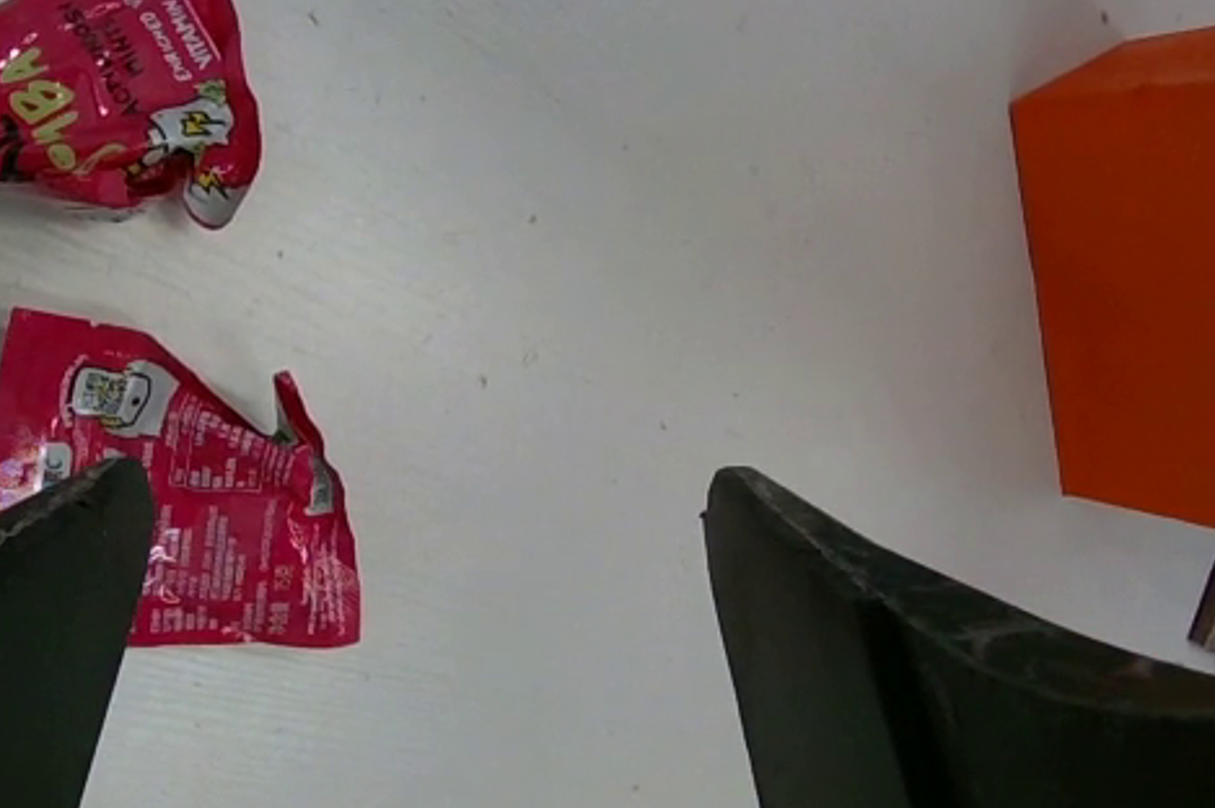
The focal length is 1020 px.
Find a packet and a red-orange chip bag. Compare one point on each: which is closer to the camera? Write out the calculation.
Packet: at (252, 545), depth ≈ 27.2 cm
Red-orange chip bag: at (97, 89), depth ≈ 24.5 cm
Compare the depths: 24.5 < 27.2
Answer: red-orange chip bag
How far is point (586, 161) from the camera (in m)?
0.342
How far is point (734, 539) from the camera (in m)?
0.136
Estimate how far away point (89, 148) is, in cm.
23.9
